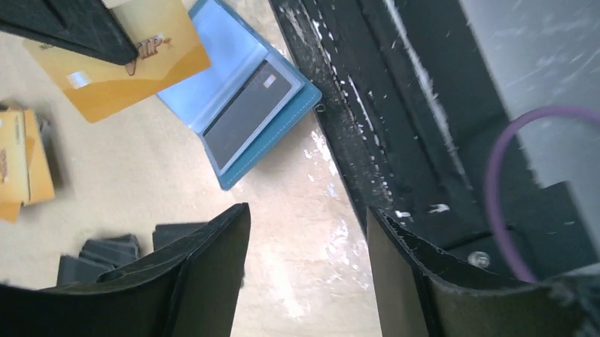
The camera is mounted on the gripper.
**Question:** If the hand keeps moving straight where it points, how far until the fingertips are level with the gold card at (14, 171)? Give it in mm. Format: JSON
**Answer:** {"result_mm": 111}

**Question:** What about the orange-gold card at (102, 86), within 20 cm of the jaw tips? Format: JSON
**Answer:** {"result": true}

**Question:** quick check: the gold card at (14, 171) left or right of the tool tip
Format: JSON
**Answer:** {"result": "left"}

